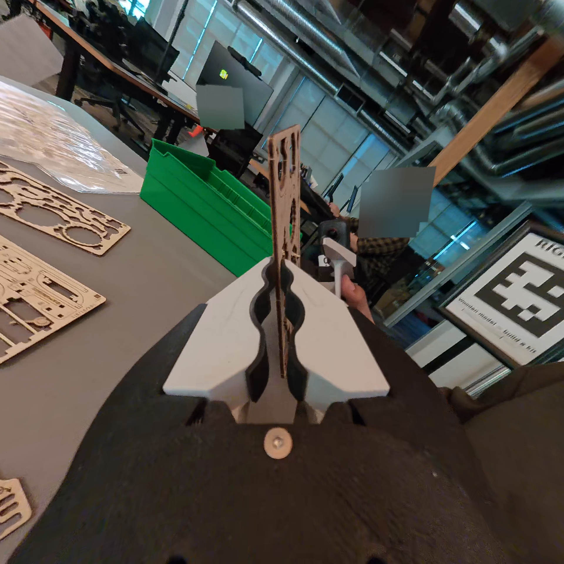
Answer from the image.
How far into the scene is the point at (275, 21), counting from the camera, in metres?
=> 4.892 m.
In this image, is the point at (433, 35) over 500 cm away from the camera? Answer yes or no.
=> No.
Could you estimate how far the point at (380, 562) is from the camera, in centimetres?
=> 3.7 cm.
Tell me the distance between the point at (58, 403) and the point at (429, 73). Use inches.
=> 198.4 in.
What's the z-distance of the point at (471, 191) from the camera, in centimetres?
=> 454.4 cm.
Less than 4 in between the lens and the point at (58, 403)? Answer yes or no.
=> No.
